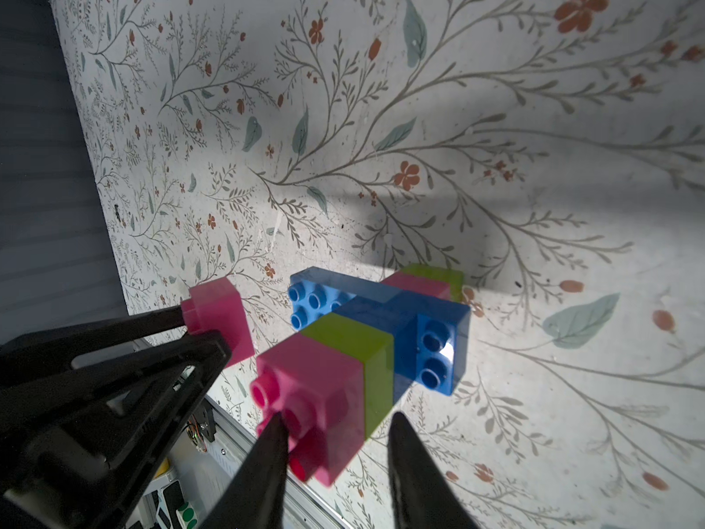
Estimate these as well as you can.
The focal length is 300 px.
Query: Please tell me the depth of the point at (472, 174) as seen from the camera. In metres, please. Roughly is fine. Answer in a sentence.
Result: The camera is separated from the point at (472, 174) by 0.15 metres.
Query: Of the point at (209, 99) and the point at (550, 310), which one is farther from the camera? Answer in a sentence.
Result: Out of the point at (550, 310) and the point at (209, 99), the one further from the camera is the point at (209, 99).
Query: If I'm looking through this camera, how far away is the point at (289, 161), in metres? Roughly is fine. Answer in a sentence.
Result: The point at (289, 161) appears at a camera distance of 0.23 metres.
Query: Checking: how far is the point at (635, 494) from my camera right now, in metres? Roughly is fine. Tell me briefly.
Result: The depth at the point at (635, 494) is 0.14 metres.
